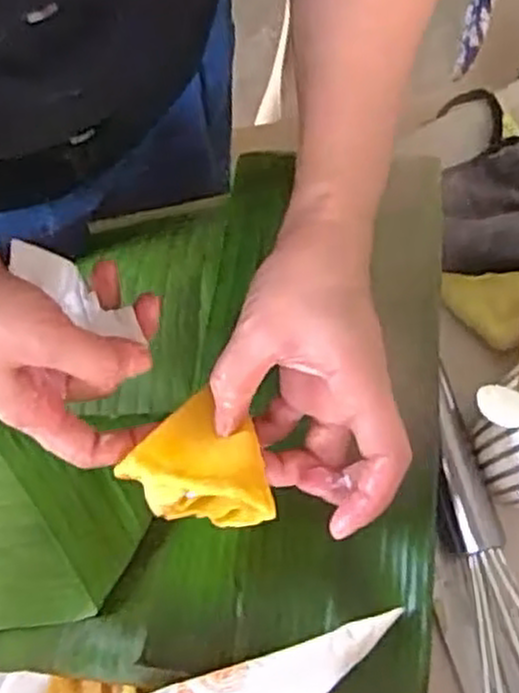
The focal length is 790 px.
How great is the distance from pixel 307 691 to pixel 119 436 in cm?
15.5

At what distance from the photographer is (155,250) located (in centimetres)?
49.7

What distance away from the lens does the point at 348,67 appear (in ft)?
1.211

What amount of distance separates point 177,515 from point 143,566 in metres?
0.039

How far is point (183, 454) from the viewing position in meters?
0.369

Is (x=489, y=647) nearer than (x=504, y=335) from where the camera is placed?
Yes

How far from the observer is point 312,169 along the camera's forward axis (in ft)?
1.250

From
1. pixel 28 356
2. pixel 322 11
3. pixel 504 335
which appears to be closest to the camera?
pixel 28 356

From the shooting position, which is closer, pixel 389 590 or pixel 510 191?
pixel 389 590

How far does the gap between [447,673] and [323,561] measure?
9.4 centimetres

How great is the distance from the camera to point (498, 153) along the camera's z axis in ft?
1.658

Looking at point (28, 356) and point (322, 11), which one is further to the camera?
point (322, 11)

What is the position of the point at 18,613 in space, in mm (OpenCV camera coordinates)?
(-125, 139, 396)

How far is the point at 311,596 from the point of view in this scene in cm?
39.5

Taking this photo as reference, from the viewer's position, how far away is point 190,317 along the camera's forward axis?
469 millimetres

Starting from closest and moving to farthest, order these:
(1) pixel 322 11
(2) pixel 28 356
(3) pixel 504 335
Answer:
(2) pixel 28 356 < (1) pixel 322 11 < (3) pixel 504 335

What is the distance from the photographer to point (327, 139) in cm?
37.6

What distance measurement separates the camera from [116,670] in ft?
1.212

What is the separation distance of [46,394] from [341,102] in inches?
7.42

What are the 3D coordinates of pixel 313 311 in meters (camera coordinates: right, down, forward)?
(0.024, -0.015, 0.364)

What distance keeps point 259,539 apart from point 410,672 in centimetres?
10.1

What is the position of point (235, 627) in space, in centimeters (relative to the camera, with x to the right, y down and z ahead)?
(-1.2, 14.1, 38.6)
